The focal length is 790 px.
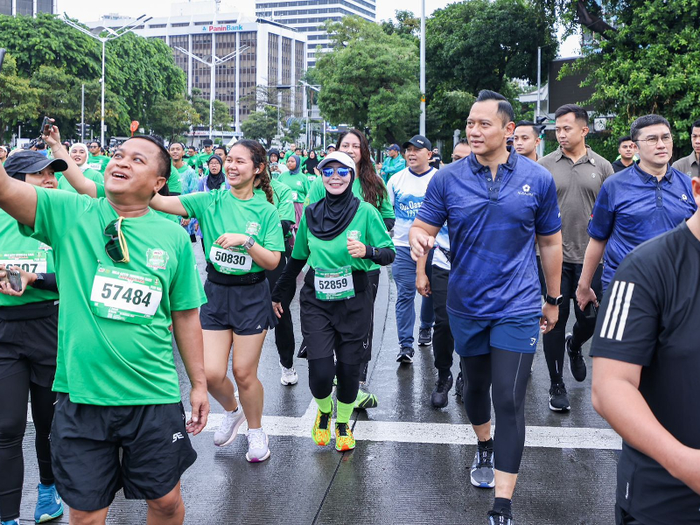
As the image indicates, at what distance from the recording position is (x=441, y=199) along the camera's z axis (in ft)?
15.0

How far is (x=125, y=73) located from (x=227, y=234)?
2883 inches

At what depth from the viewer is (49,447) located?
4.24 meters

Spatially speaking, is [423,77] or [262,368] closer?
[262,368]

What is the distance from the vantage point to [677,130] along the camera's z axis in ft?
57.6

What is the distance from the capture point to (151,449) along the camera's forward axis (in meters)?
3.18

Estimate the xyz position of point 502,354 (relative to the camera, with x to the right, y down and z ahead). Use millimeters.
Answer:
(831, 503, 4344)

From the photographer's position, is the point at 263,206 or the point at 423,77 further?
the point at 423,77

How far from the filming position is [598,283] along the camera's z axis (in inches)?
263

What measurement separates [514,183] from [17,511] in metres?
3.13

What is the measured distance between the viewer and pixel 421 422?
6.05 m

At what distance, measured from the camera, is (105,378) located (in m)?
3.15

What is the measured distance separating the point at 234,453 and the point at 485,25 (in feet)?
108

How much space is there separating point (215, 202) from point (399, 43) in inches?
1421

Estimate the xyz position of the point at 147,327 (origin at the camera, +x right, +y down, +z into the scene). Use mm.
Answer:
(-832, 268, 3249)

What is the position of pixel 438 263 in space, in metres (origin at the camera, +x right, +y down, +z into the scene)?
(0.75, 0.01, 6.77)

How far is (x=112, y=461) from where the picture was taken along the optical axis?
3.21 m

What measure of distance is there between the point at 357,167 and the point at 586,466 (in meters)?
3.12

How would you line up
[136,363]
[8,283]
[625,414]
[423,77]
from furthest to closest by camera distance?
[423,77]
[8,283]
[136,363]
[625,414]

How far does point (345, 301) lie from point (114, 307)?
2431mm

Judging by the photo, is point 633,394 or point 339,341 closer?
point 633,394

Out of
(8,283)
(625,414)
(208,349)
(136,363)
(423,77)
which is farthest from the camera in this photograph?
(423,77)

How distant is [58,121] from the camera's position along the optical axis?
62050 millimetres
